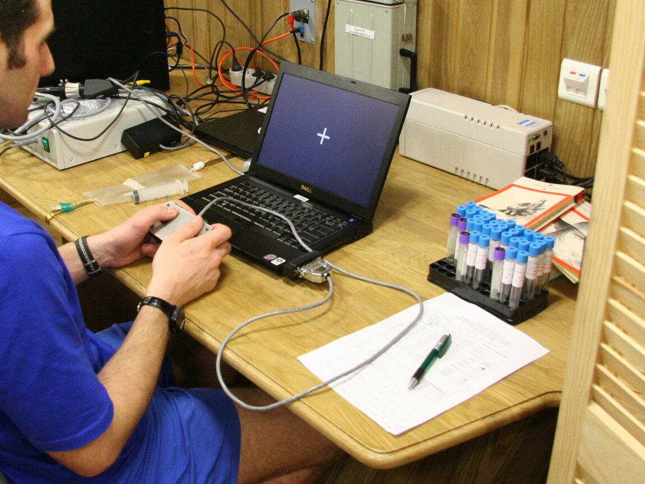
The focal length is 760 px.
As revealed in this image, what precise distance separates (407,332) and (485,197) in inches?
15.0

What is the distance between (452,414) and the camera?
0.96 metres

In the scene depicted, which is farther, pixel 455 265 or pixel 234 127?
pixel 234 127

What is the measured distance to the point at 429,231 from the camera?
1.38 meters

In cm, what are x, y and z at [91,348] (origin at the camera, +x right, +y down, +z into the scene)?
(-34, 16, 113)

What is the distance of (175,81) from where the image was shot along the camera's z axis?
216cm

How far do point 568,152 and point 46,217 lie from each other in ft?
3.34

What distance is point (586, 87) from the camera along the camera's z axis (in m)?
1.41

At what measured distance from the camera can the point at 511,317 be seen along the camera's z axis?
1.11m

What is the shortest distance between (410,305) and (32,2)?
679 mm

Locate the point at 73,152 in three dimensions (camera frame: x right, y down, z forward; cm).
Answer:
(-54, -20, 163)

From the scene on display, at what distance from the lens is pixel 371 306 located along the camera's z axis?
1.16 meters

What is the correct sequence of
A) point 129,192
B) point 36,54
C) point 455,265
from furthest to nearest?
point 129,192, point 455,265, point 36,54

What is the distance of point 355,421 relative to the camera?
94 centimetres

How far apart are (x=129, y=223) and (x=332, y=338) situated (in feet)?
1.40

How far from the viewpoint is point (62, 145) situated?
5.28 feet

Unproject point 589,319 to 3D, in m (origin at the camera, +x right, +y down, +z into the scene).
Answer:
(0.27, 0.08, 0.80)

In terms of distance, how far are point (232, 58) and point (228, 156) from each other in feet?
2.08

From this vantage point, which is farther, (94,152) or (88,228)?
(94,152)

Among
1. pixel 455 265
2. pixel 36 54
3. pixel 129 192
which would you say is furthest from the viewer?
pixel 129 192

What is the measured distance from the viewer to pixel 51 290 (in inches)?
34.2

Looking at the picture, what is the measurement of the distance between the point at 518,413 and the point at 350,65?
3.30ft

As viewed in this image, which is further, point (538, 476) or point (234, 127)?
point (234, 127)
